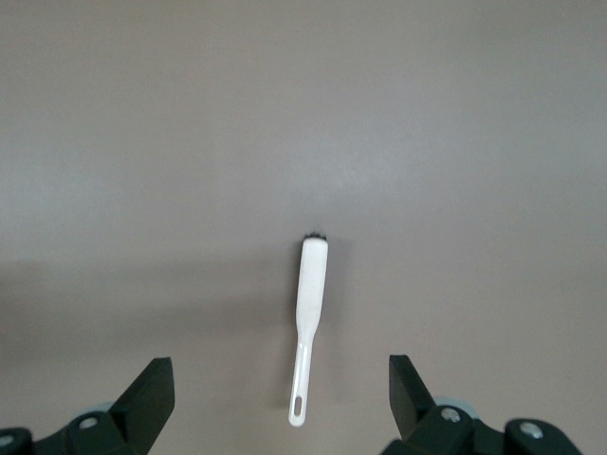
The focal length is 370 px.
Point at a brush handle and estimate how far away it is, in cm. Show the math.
Location: (304, 350)
Opposite edges: (296, 426), (304, 344)
Size in the image = √((304 - 296)² + (426 - 344)²) = 82 px
Physical size ≈ 11.7 cm
Distance = focal length × physical size / size in the image = 370 × 11.7 / 82 = 52.8 cm
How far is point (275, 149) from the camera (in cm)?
58.5
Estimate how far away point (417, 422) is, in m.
0.121
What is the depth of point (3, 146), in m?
0.577
